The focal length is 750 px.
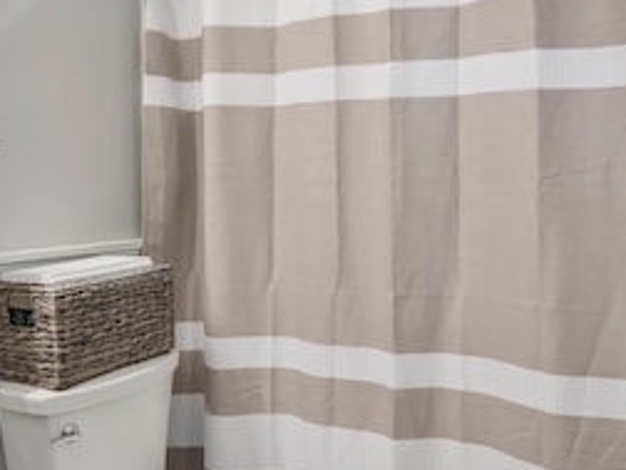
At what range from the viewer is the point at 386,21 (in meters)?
1.67

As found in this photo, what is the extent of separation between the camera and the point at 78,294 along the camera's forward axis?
57.1 inches

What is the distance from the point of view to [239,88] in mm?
1810

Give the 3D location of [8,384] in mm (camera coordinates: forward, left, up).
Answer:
(1451, 616, -300)

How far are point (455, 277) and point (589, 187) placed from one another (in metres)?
0.32

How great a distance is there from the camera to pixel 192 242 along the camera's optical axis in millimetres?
1943

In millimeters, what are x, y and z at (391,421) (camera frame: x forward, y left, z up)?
(1705, -159, -404)

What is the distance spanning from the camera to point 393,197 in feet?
5.54

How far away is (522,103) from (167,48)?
885 millimetres

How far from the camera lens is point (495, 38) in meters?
1.58

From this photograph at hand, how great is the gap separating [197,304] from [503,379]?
0.76 m

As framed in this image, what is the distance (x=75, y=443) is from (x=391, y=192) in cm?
85

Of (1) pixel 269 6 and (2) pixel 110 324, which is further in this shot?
(1) pixel 269 6

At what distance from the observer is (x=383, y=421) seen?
172 centimetres

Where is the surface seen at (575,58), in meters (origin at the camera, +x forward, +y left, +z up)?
(1.53, -0.50, 0.35)

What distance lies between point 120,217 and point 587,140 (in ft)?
3.60

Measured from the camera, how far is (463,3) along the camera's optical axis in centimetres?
160

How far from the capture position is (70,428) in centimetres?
144

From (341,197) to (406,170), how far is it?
0.16 m
